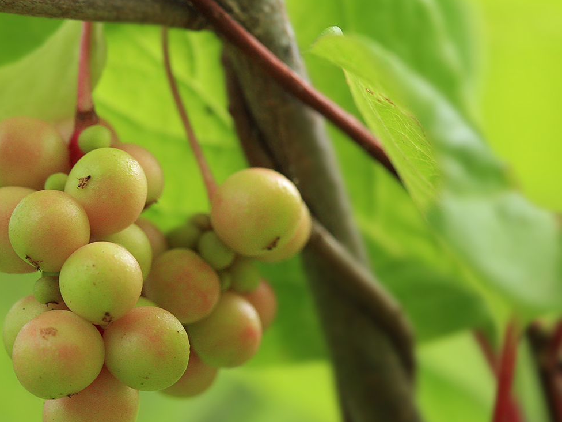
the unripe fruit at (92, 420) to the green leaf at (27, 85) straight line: 3.4 cm
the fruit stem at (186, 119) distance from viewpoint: 9.9 cm
